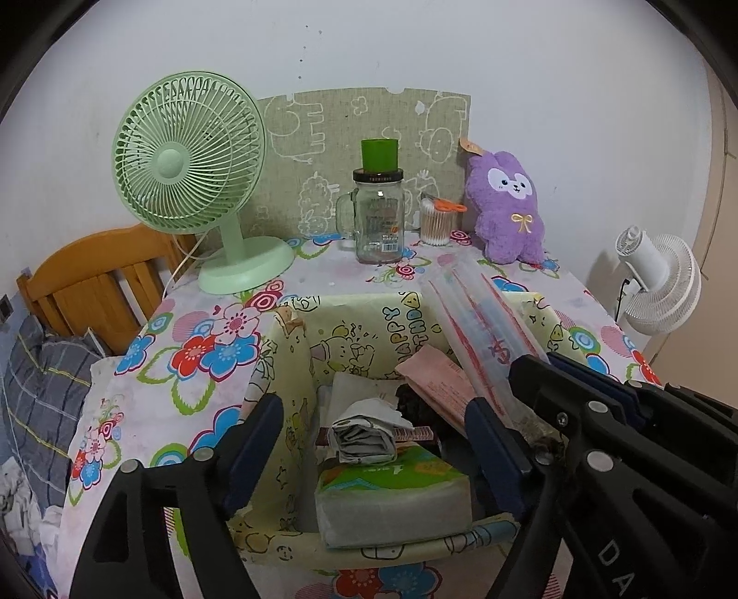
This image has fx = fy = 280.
farther one between pixel (443, 543) and pixel (549, 328):
pixel (549, 328)
3D distance between pixel (205, 194) and pixel (402, 281) (m):
0.281
closer: pixel (504, 410) or pixel (577, 164):
pixel (504, 410)
